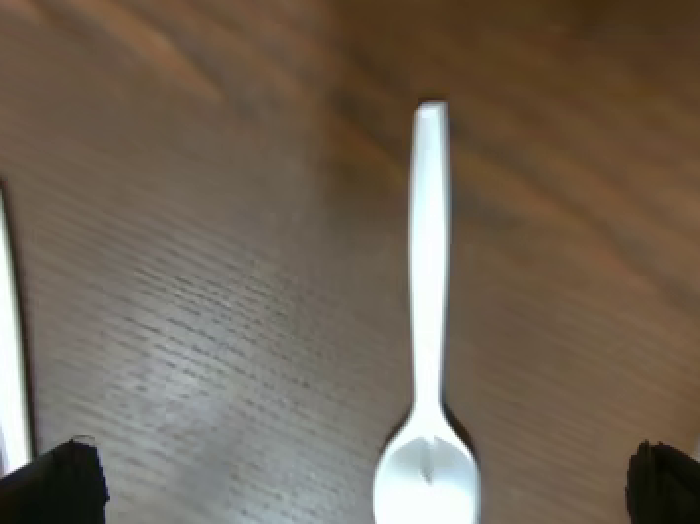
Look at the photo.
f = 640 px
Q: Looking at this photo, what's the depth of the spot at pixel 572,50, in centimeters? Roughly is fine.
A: About 21 cm
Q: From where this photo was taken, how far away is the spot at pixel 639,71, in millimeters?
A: About 208 mm
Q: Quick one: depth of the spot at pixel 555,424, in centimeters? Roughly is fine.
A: About 23 cm
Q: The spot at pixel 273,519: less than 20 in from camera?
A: Yes
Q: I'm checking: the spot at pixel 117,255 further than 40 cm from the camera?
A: No
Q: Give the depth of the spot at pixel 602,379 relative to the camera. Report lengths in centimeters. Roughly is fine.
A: About 23 cm
